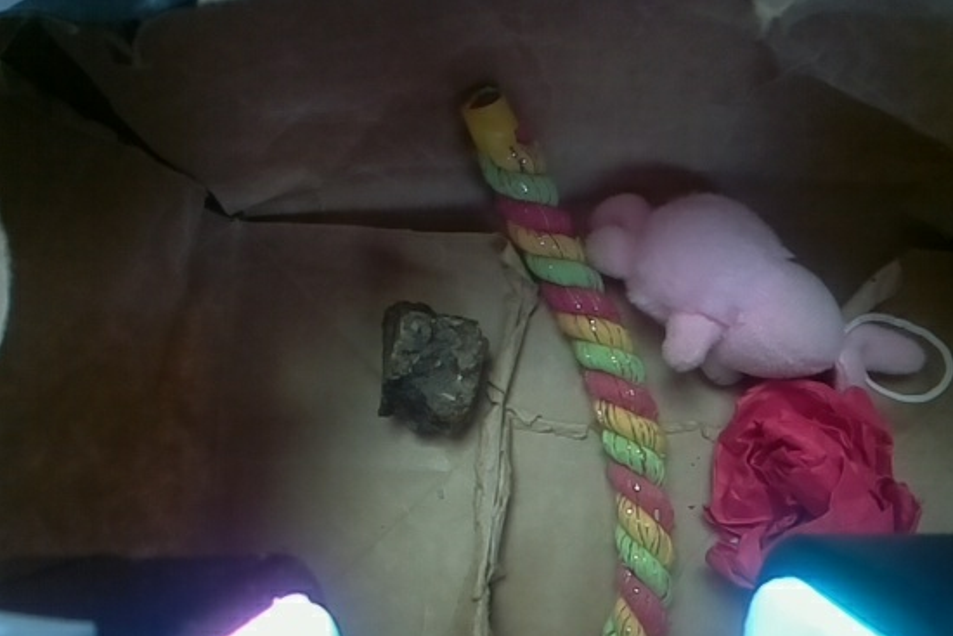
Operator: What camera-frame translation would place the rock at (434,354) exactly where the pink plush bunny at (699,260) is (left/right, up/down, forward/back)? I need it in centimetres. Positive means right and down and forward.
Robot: (+7.3, -2.6, +0.3)
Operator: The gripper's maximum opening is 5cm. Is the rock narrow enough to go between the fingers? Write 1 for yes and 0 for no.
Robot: 1
